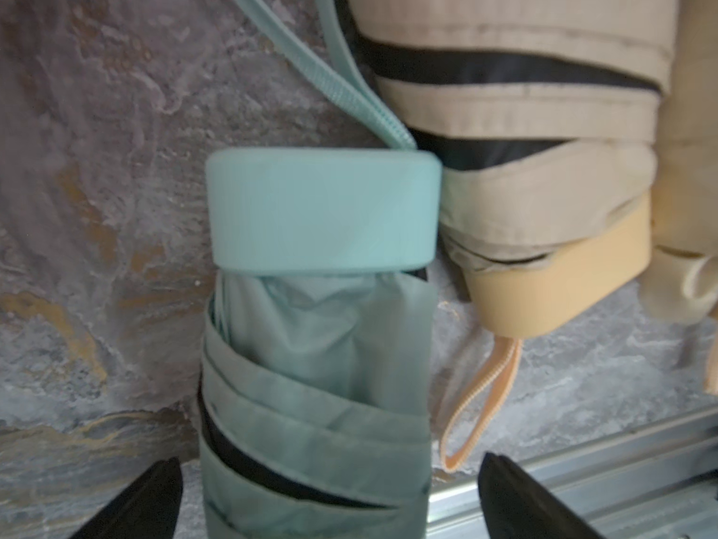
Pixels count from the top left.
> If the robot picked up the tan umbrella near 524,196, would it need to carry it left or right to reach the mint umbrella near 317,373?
left
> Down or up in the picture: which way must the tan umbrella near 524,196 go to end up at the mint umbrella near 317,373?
down
